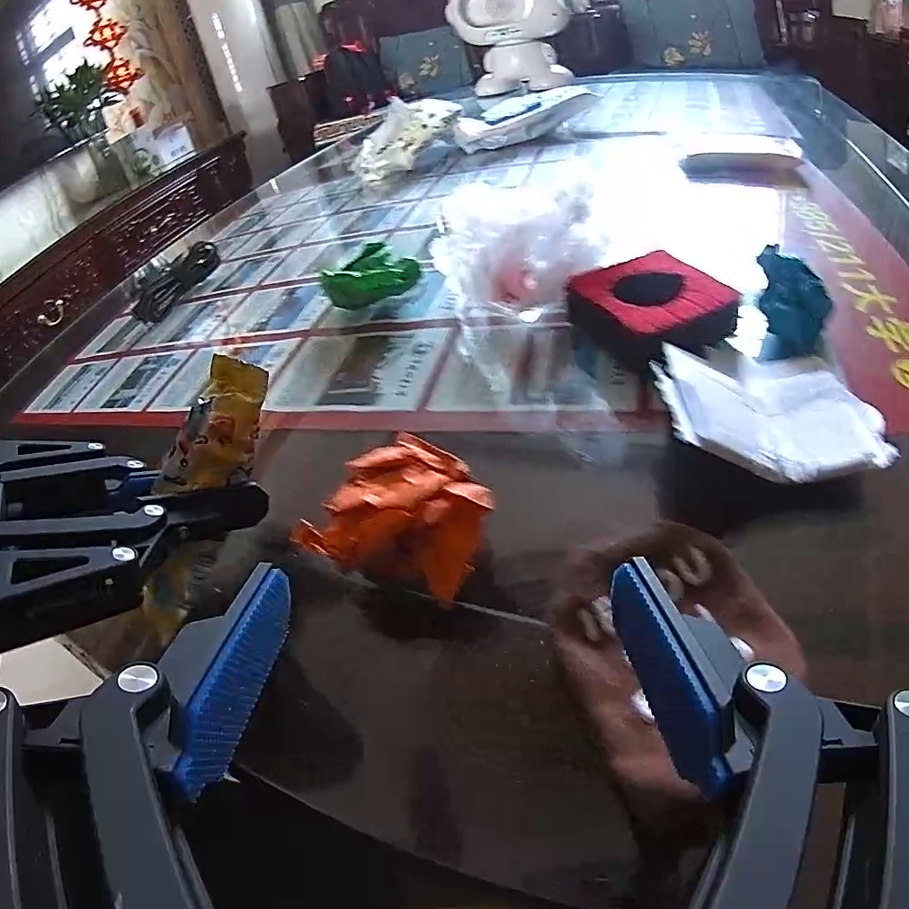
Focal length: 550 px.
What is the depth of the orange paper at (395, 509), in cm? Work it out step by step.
Actual size ~ 4.8 cm
Edge pixels: (343, 484), (476, 549)
Size in the image = sqrt((476 - 343)**2 + (549 - 484)**2) = 148 px
Depth = focal length * actual size / size in the image = 550 * 4.8 / 148 = 17.8 cm
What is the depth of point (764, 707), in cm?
6.1
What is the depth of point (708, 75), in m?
0.899
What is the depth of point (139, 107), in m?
1.923
